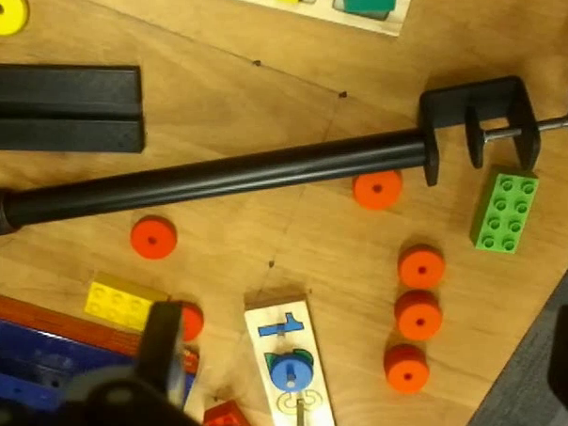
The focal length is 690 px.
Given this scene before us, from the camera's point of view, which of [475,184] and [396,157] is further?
[475,184]

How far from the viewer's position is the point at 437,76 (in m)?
0.515

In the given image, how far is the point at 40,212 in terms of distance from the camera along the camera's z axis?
522 mm

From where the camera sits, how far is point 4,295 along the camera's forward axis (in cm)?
59.3

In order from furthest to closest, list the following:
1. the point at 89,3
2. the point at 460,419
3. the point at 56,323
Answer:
the point at 460,419, the point at 56,323, the point at 89,3

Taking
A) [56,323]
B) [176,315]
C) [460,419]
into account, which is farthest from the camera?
[460,419]

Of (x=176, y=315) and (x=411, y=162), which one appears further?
(x=411, y=162)

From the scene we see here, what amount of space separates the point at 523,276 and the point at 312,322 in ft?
0.587

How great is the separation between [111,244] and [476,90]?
310 millimetres

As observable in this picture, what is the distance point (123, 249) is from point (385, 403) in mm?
278

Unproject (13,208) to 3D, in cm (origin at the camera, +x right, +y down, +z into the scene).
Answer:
(-20.9, -0.4, 52.2)

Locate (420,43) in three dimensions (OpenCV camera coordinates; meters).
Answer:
(0.097, -0.121, 0.505)

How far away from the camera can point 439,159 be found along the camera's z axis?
1.768 ft

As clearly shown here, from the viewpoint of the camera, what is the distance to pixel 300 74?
1.686 feet

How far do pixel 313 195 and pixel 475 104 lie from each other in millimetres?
140

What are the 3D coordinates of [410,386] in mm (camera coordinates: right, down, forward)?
(109, 151, 602)

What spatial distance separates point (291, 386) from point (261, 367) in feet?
0.100

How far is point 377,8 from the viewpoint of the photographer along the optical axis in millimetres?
483

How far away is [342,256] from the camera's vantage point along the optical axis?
22.68 inches

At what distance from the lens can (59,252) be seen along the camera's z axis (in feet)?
1.887

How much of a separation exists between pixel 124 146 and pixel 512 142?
0.293 metres

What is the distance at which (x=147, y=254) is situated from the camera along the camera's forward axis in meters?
0.565

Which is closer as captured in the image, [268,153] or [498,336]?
[268,153]
